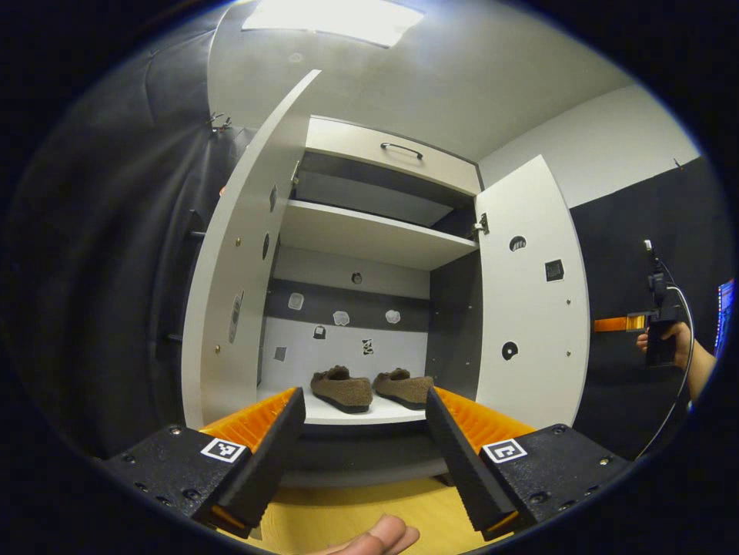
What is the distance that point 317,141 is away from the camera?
1.633 feet

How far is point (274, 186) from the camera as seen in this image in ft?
0.91

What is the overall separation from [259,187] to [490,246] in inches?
19.41

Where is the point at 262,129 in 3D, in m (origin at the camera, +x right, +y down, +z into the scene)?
(-0.104, -0.165, 0.183)

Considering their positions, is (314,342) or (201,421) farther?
(314,342)

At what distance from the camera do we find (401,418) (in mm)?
391

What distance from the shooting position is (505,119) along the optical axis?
126.0cm

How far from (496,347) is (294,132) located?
0.56 metres

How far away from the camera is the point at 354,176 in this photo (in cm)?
57.8

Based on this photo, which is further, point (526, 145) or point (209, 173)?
point (526, 145)

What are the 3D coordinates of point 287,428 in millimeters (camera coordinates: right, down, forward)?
(-43, 90, 102)

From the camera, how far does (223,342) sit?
16.9 cm

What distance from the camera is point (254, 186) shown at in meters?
0.19

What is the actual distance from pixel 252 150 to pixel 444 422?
0.860 ft

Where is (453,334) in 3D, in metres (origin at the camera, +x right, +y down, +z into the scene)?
(0.221, 0.167, 0.602)

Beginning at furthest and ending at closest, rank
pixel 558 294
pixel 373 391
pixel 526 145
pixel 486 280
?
1. pixel 526 145
2. pixel 373 391
3. pixel 486 280
4. pixel 558 294

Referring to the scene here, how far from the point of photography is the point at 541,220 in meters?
0.37

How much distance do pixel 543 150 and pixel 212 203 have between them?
202.0cm

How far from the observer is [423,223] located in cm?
79.1

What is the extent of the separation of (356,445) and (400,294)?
1.718ft

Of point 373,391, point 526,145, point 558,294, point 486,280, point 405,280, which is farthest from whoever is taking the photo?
point 526,145

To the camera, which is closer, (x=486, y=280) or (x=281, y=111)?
(x=281, y=111)

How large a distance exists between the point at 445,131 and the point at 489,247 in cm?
160.0
